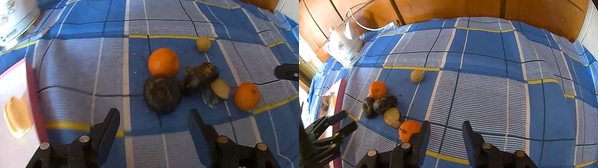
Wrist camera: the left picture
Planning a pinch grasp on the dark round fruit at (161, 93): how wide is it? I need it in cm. Somewhere near 4.3 cm.
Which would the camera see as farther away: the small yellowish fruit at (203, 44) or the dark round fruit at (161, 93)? The small yellowish fruit, by depth.
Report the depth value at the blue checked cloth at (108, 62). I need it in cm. About 19.8 cm from the camera.
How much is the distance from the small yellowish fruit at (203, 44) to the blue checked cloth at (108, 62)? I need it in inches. Best guess: 6.1 in.
